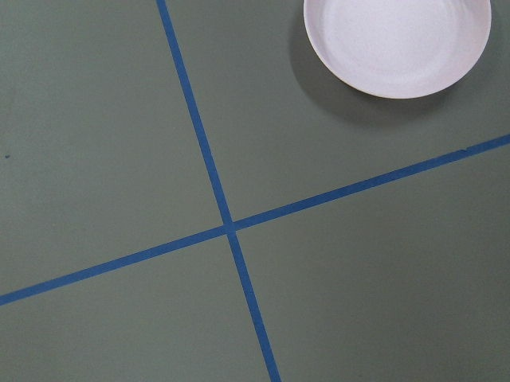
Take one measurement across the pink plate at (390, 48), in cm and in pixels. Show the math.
Physical span: about 17.7 cm
Opposite edges: (315, 49), (483, 49)
Span in pixels = 483 - 315 = 168 px
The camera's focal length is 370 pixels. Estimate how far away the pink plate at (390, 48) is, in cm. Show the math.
Distance from the camera = focal length * physical span / span in pixels = 370 * 17.7 / 168 = 39.0 cm
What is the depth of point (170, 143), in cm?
41.7
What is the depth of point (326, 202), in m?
0.404
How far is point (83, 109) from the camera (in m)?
0.425
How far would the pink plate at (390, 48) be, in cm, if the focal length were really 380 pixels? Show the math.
Distance from the camera = focal length * physical span / span in pixels = 380 * 17.7 / 168 = 40.0 cm
